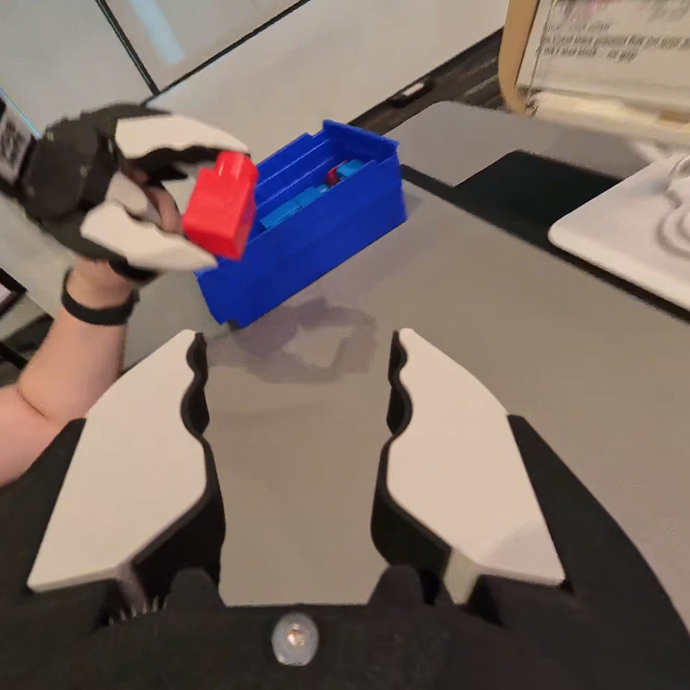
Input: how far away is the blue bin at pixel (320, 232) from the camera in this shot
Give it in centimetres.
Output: 49.9 centimetres.
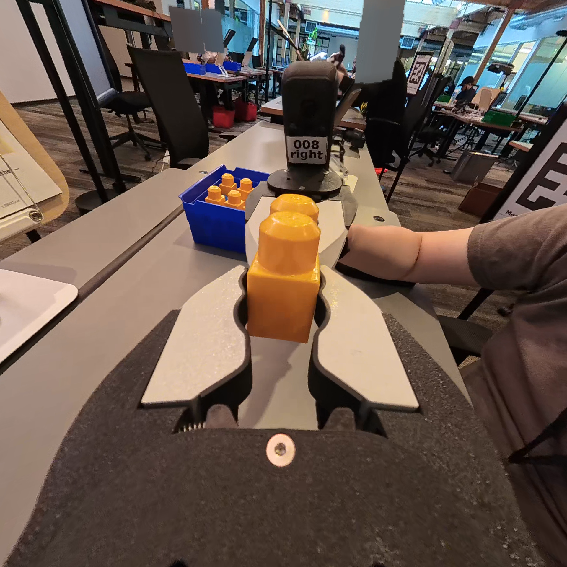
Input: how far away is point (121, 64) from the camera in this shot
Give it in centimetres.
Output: 485.3 centimetres.
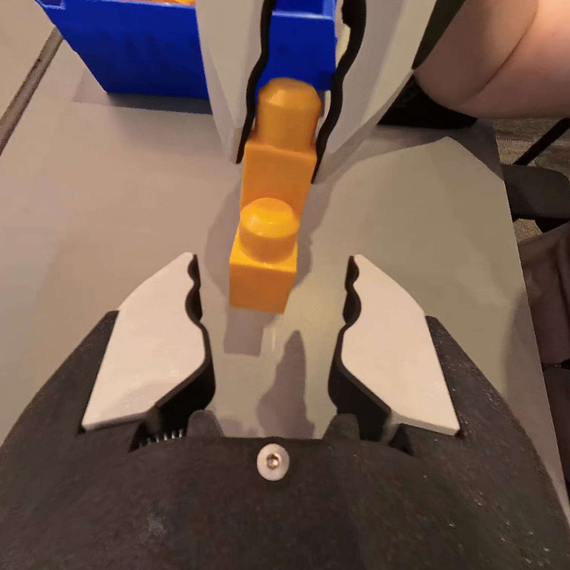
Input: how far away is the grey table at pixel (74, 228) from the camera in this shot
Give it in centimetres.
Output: 27.2 centimetres.
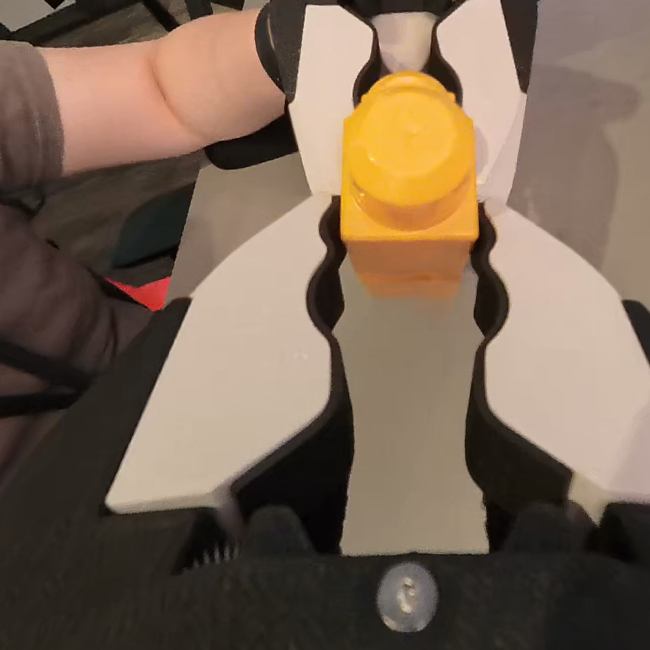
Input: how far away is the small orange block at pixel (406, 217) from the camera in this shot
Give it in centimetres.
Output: 10.2 centimetres.
